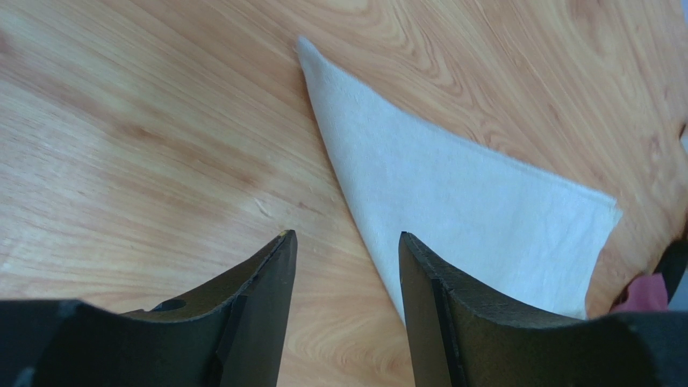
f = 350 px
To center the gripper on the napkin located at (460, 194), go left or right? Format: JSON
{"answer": "right"}
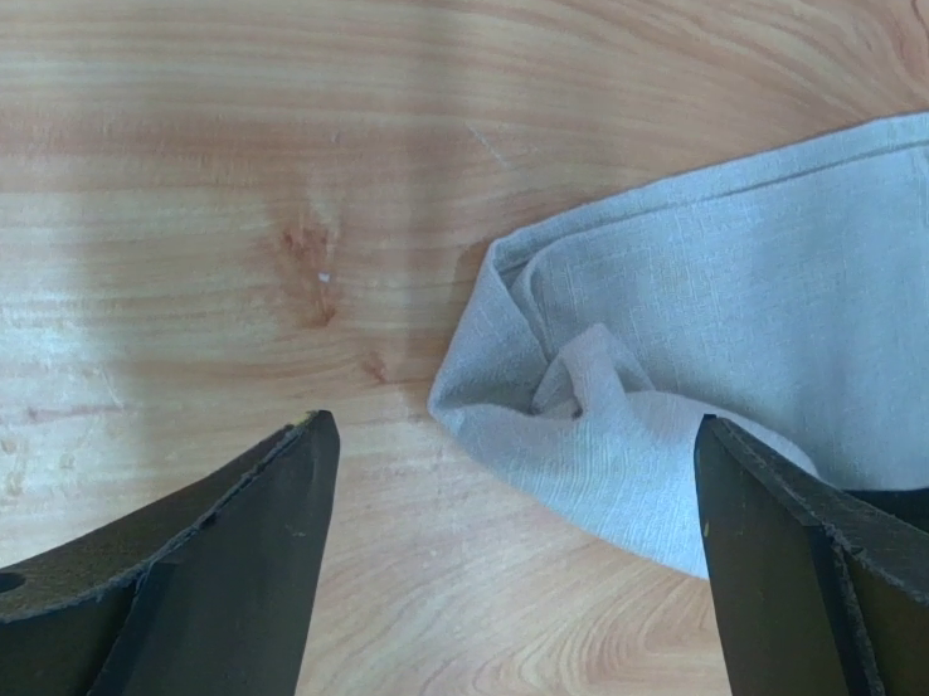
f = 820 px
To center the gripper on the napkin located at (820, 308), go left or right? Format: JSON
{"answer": "right"}
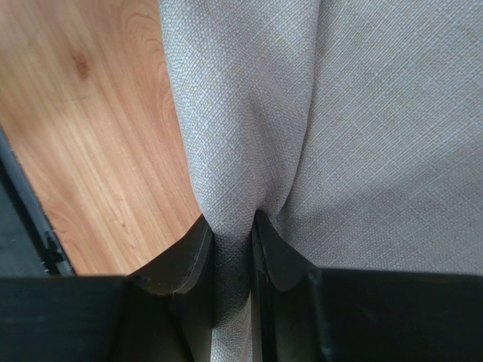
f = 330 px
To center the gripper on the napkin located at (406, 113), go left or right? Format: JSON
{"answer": "right"}
